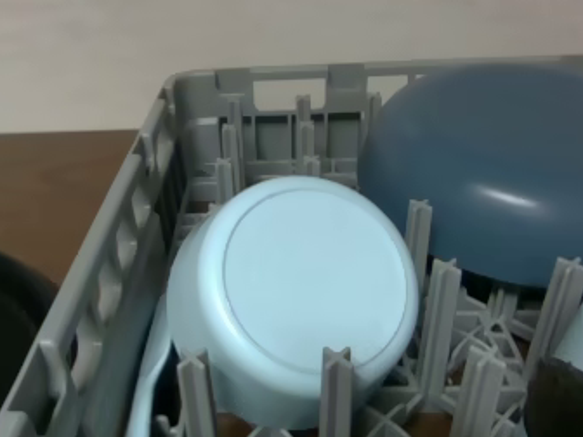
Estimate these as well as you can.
Between the surface at (462, 210) and the rack at (103, 319), the one closer to the camera is the rack at (103, 319).
The 3D distance between the rack at (103, 319) and the pale-blue bowl at (294, 297) comes to 9 cm.
The segment joining the surface at (209, 47) and the surface at (85, 44) has a length of 13 cm.
Looking at the pale-blue bowl at (294, 297) and the surface at (85, 44), the one further back is the surface at (85, 44).
